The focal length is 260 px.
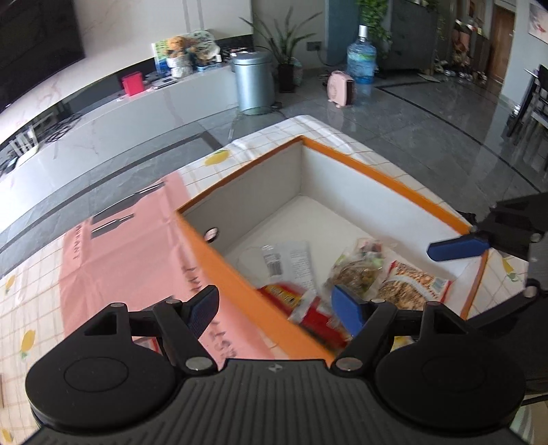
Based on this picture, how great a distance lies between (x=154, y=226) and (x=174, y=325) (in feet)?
1.161

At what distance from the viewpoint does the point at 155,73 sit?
4.551 feet

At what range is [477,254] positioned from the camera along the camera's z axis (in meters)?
0.134

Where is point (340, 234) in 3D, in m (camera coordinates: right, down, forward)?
(0.094, 0.008, 0.364)

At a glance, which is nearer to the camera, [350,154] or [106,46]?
[350,154]

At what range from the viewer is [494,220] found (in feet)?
0.405

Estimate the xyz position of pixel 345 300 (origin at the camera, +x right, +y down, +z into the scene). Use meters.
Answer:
(0.034, 0.035, 0.118)

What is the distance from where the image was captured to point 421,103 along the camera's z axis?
5.681 ft

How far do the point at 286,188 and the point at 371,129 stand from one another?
4.138ft

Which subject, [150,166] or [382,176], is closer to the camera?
[382,176]

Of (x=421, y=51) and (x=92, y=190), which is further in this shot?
(x=421, y=51)

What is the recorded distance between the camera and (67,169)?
3.856 feet

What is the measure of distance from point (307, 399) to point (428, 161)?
57.20 inches

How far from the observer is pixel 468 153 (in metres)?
1.259

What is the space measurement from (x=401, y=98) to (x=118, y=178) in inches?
86.51

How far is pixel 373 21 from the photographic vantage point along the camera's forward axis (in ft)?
5.493

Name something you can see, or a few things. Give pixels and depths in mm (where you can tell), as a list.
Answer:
- water jug [361,58]
- silver bin [253,81]: 1369 mm
- orange-rimmed white box [383,178]: 289 mm
- red packet [301,308]
- orange-and-white packet [414,280]: 254 mm
- barcode [275,267]: 332 mm

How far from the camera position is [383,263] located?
284 millimetres
